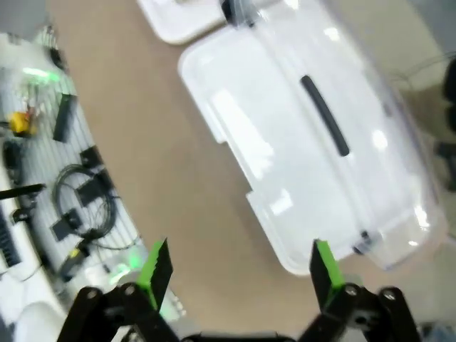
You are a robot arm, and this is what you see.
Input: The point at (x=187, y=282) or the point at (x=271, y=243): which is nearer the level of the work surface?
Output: It's the point at (x=187, y=282).
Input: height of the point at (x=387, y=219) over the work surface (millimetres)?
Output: It's 18 mm up.
